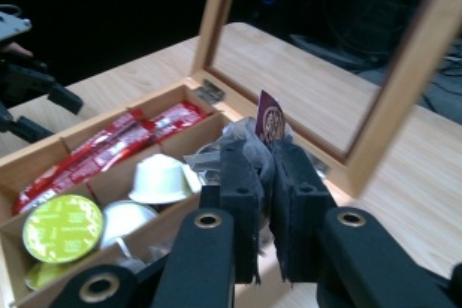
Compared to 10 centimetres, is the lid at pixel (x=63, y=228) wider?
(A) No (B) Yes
(A)
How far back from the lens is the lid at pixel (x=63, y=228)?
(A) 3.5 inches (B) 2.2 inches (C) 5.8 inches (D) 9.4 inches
(D)
